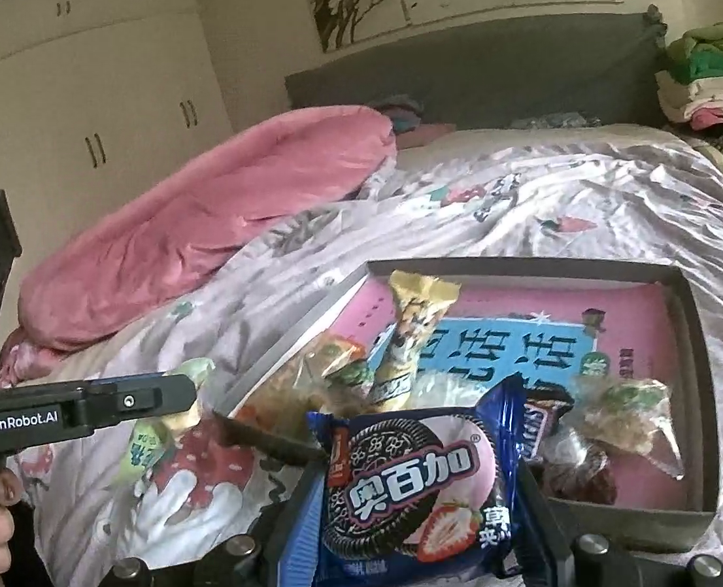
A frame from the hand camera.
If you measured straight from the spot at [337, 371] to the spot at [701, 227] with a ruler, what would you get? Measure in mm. 460 millimetres
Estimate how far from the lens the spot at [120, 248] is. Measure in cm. 72.1 centimetres
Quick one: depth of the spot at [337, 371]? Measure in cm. 27.0 centimetres
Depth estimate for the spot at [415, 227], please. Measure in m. 0.560 metres
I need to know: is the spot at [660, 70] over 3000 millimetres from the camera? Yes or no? no
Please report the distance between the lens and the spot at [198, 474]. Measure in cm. 24.2 centimetres
